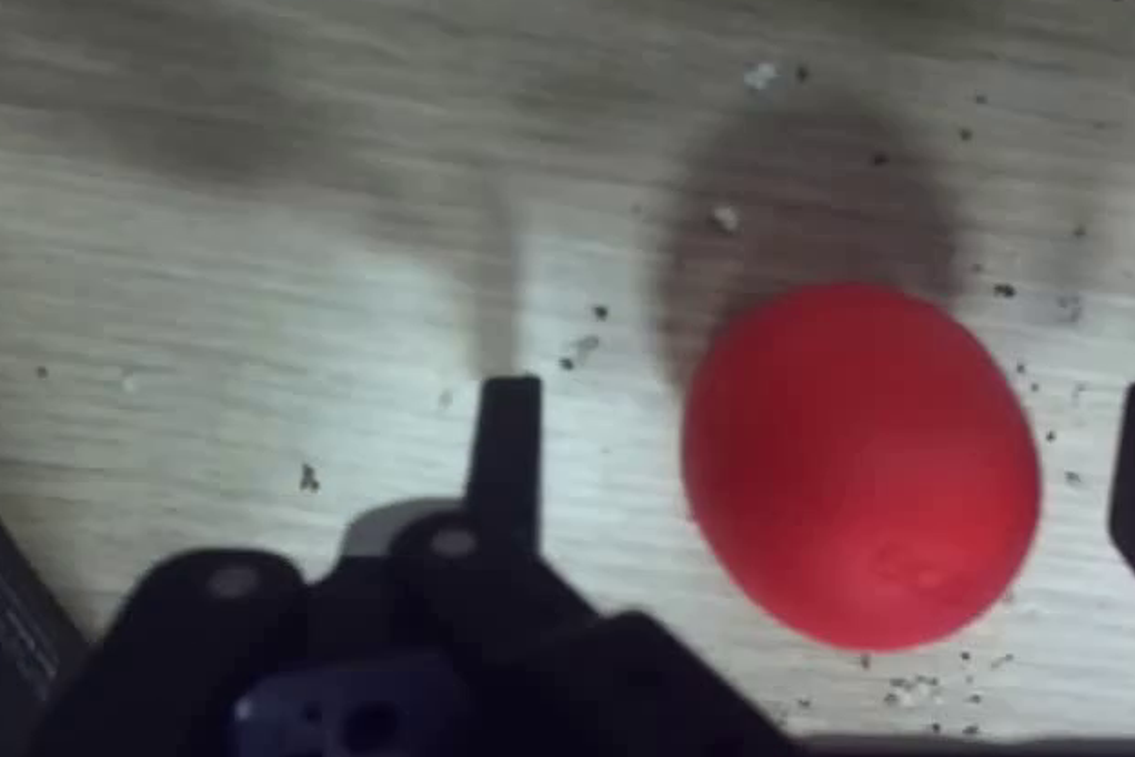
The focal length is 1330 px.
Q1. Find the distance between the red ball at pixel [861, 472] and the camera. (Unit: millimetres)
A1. about 147 millimeters

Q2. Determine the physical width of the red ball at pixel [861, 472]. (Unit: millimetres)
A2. about 39 millimeters

